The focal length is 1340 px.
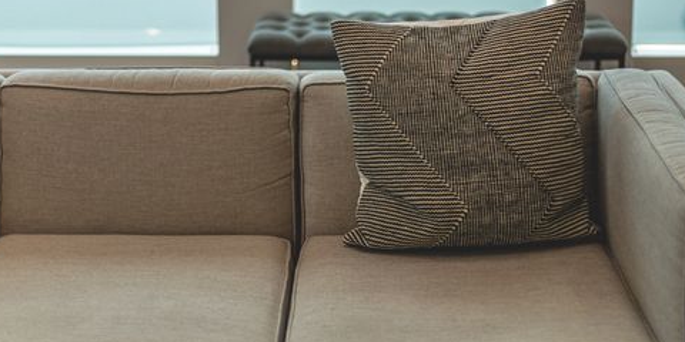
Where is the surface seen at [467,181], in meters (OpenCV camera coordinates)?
(0.24, 0.02, 2.54)

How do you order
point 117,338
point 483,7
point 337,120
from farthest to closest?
1. point 483,7
2. point 337,120
3. point 117,338

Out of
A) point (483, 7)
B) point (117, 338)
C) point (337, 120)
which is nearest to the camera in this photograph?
point (117, 338)

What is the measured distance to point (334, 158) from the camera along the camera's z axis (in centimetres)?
272

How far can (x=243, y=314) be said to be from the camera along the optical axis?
7.61ft

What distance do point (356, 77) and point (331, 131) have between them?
0.56 feet

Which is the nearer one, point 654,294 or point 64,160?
point 654,294

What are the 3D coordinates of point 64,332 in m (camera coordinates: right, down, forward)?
(-0.46, 0.27, 2.23)

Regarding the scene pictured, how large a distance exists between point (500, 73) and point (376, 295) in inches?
19.9

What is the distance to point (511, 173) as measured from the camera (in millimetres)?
2530

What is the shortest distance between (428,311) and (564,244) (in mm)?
443

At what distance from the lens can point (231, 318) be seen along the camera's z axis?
2295 mm

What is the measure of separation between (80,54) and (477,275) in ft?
8.14

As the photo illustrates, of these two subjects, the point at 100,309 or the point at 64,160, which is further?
the point at 64,160

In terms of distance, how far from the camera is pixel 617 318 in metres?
2.26

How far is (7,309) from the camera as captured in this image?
2.33 metres

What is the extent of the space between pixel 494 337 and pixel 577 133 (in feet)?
1.83

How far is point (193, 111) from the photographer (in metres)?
2.74

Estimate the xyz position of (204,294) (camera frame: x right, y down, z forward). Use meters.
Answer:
(-0.25, 0.22, 2.40)

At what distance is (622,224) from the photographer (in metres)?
2.46

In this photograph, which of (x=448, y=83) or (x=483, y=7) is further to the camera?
(x=483, y=7)

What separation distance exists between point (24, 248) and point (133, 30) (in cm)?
206

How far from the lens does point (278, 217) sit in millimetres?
2746
